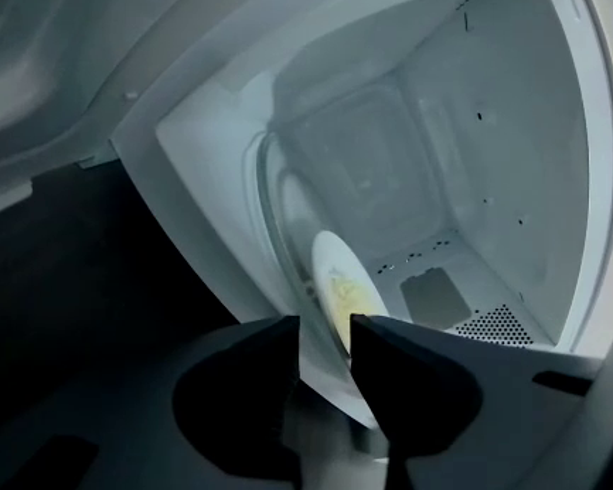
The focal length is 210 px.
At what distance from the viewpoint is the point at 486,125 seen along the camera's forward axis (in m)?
0.143

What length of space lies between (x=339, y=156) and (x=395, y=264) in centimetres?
20.9

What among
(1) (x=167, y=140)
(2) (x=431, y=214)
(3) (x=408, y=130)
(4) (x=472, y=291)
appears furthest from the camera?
(2) (x=431, y=214)

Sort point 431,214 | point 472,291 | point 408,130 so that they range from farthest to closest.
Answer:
point 431,214
point 408,130
point 472,291

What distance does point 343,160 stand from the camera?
0.309 metres

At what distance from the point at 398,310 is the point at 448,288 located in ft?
0.251

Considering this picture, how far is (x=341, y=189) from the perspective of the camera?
1.078 ft

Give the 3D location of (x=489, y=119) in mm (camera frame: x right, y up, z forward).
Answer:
(167, 111, 135)

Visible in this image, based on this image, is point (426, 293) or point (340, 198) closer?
point (426, 293)

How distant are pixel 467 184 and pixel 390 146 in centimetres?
12.9

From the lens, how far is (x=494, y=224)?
0.683 ft

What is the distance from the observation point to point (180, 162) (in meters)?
0.093

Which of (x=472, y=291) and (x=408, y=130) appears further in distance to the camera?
(x=408, y=130)

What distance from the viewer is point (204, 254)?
4.60 inches

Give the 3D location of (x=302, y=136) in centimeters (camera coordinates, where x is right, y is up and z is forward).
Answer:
(-0.9, 16.1, 29.6)

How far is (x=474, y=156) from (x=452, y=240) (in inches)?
6.74

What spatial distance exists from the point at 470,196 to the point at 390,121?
0.162 meters

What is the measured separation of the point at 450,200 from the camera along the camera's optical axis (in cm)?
29.6

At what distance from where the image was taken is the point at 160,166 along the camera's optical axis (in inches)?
3.85

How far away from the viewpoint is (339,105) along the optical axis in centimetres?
27.1

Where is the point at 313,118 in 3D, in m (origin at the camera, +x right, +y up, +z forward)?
(0.008, 0.187, 0.283)

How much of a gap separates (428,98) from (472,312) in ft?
0.892

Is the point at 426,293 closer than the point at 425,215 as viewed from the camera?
Yes
